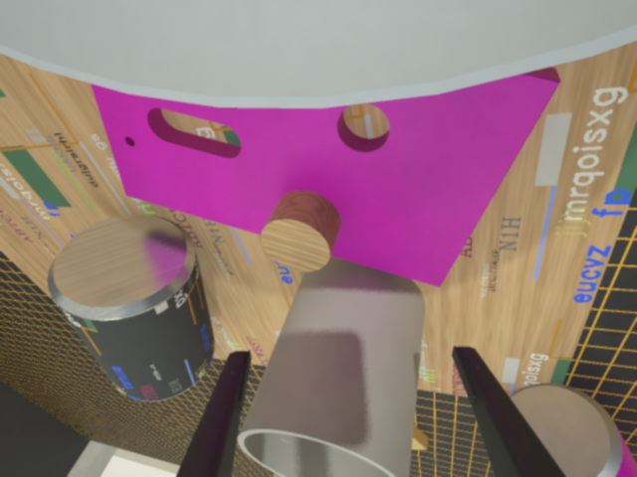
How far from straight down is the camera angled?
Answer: About 47°
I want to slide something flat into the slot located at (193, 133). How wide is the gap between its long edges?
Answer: About 17mm
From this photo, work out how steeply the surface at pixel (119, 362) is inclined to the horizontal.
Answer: About 12°
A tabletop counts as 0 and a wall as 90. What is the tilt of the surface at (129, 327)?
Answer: About 34°
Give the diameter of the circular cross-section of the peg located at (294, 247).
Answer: About 32mm
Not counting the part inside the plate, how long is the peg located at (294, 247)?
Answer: About 21mm
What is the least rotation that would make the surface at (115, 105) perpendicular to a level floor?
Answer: About 90°
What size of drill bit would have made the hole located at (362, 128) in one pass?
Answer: About 20mm
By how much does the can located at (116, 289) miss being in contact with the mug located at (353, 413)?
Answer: About 48mm
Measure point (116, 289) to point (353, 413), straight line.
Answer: About 129mm
